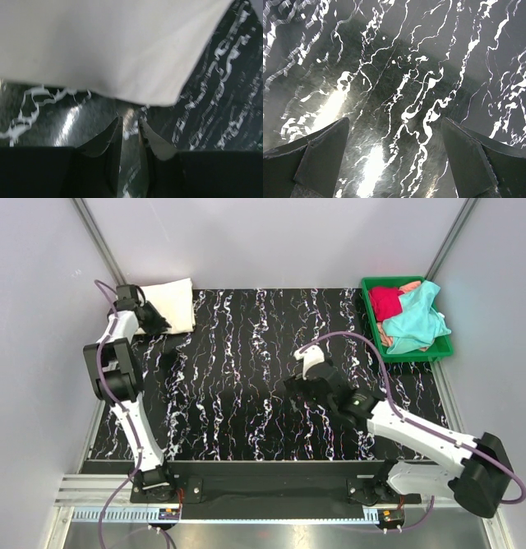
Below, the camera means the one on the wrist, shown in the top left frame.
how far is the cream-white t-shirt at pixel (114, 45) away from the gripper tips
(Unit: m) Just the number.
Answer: 0.081
